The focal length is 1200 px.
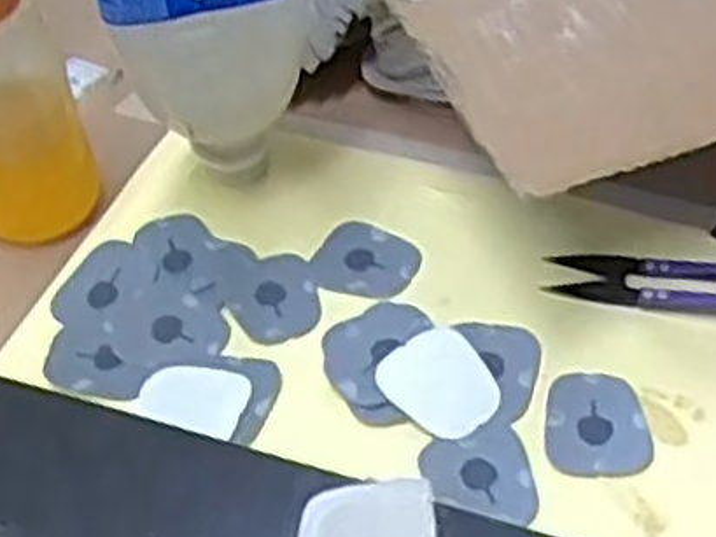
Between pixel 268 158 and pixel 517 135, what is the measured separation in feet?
0.417

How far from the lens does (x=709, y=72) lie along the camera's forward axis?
405 mm

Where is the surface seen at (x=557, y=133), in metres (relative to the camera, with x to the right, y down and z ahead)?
(0.065, -0.044, 0.393)

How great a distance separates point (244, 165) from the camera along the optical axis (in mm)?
473

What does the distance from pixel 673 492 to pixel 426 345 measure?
9.3 cm

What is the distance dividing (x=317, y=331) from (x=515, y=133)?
0.096m

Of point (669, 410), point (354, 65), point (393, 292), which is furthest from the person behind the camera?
point (354, 65)

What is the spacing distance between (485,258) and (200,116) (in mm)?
117

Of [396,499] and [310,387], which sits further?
[310,387]

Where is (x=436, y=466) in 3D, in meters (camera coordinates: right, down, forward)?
(0.025, 0.063, 0.383)

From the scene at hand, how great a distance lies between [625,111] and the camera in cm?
39.7

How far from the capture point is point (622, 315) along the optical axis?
0.419 meters

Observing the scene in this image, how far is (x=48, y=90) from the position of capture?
43.3cm

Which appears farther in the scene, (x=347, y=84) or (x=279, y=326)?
(x=347, y=84)

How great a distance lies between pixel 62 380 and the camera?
16.58 inches

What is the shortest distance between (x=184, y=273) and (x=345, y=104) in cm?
10.7

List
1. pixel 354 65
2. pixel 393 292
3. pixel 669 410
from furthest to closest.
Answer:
pixel 354 65 > pixel 393 292 > pixel 669 410

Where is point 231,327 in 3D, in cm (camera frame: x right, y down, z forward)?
(-4.5, 2.1, 42.8)

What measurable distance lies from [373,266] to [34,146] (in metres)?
0.131

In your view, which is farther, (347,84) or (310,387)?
(347,84)

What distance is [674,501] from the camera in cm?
36.9

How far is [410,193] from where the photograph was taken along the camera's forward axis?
0.466 meters

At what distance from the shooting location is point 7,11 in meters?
0.401
